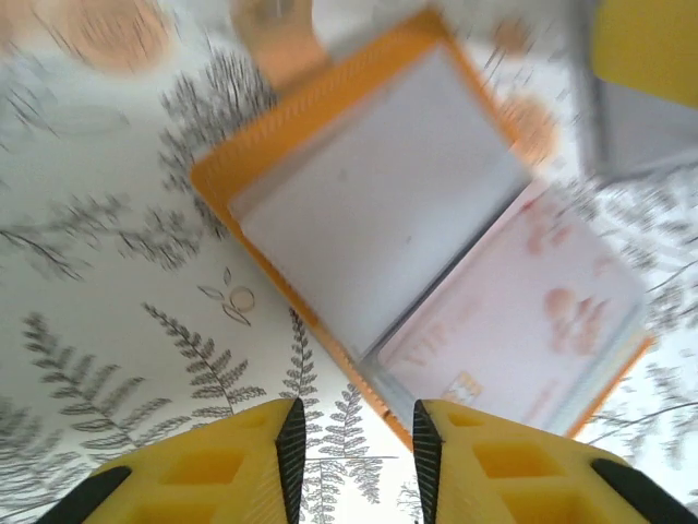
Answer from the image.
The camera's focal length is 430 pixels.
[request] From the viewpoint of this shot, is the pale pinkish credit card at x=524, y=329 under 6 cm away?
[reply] No
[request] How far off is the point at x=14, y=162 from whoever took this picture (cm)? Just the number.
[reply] 12
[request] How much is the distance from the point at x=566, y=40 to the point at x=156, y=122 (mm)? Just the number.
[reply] 166
